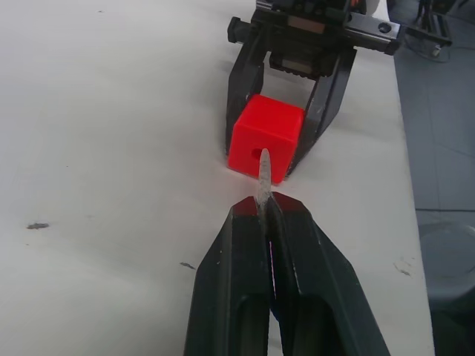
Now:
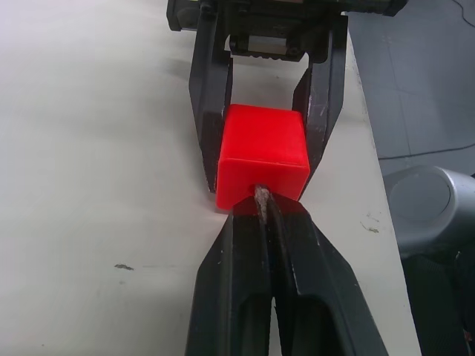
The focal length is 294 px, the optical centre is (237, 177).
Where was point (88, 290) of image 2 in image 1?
[114, 241]
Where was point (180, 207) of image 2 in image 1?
[200, 190]
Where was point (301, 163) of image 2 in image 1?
moved
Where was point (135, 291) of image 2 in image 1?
[151, 250]
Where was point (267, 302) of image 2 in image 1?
on the gripper
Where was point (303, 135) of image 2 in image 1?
moved
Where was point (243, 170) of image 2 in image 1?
moved
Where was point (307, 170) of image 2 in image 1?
moved
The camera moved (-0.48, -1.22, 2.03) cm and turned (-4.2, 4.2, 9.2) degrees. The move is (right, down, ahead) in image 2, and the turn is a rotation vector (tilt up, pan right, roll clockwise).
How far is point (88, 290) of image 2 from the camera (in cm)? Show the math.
Match in image 1: (114, 241)
Lens distortion: small
With the camera's turn undone = (114, 241) rotated by (4.2, -4.2, -9.2) degrees = (101, 241)
Shift in y = 241 - 290 = -49 px
Pixels from centre = 241 - 177 = 64 px
Depth = (focal length * move down - pixels from centre * move ahead) / shift = (294 * (-1.22) - 64 * 2.03) / (-49) = (-358.68 - 129.92) / (-49) = -488.6 / (-49) = 10.0 cm
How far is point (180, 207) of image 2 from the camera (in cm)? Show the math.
Match in image 1: (200, 190)
Lens distortion: small
With the camera's turn undone = (200, 190) rotated by (4.2, -4.2, -9.2) degrees = (179, 176)
Shift in y = 176 - 207 = -31 px
Pixels from centre = 176 - 177 = -1 px
Depth = (focal length * move down - pixels from centre * move ahead) / shift = (294 * (-1.22) - (-1) * 2.03) / (-31) = (-358.68 - (-2.03)) / (-31) = -356.65 / (-31) = 11.5 cm
